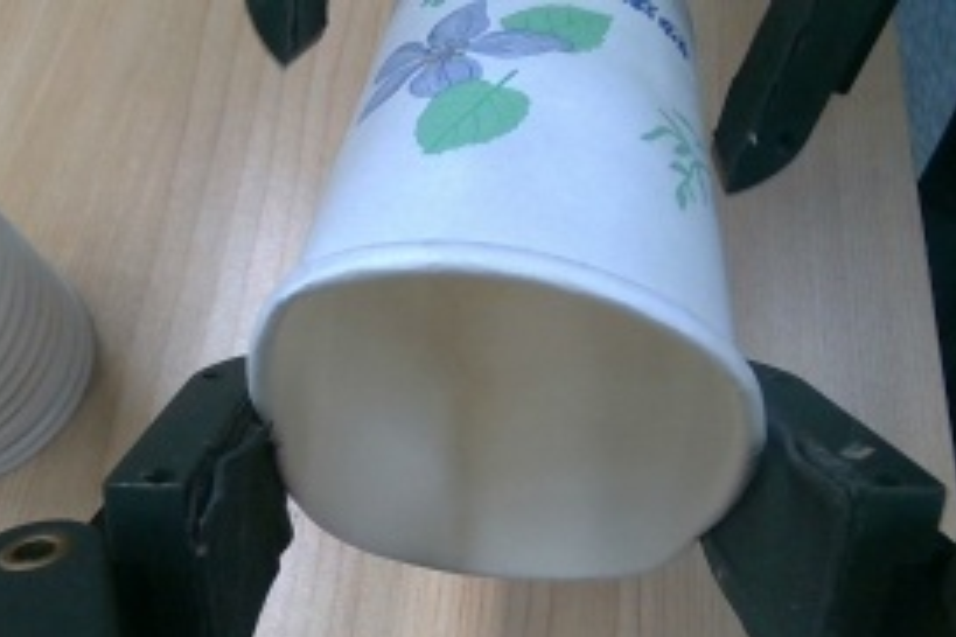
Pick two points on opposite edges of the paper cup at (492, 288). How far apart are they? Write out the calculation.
Physical size ≈ 4.4 cm
Edges: (281, 288), (723, 288)
Size in the image = 723 − 281 = 442 px
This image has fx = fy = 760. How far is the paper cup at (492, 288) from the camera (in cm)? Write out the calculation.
Depth = focal length × physical size / size in the image = 760 × 4.4 / 442 = 7.6 cm
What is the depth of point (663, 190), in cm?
7.6
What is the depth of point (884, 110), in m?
0.24
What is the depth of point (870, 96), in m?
0.25
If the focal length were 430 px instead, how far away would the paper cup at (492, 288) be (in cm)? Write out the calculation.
Depth = focal length × physical size / size in the image = 430 × 4.4 / 442 = 4.3 cm
